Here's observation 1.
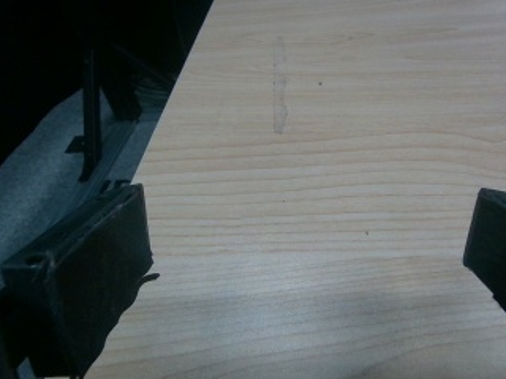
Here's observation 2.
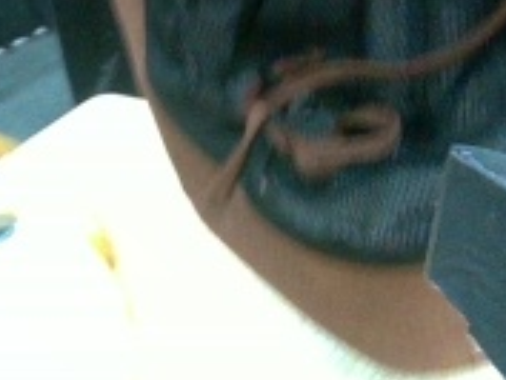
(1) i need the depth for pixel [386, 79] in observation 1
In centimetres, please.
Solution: about 24 centimetres
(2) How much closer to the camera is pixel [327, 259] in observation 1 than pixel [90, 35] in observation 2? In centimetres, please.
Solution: 144 centimetres
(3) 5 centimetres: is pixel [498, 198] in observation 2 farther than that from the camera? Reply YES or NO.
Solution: YES
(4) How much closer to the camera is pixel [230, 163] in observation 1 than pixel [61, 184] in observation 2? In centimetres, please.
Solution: 37 centimetres
